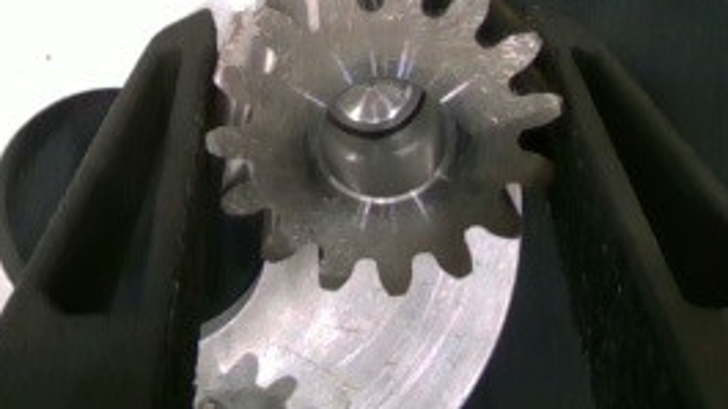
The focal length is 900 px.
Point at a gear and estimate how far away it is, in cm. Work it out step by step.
Pixel: (377, 111)
Endpoints: (225, 49), (510, 185)
Size in the image = sqrt((510 - 225)^2 + (185 - 49)^2) = 316 px
True size: about 3.7 cm
Distance from the camera = focal length * true size / size in the image = 900 * 3.7 / 316 = 10.5 cm
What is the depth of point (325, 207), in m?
0.106
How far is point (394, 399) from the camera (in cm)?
16.1
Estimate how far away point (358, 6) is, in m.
0.098
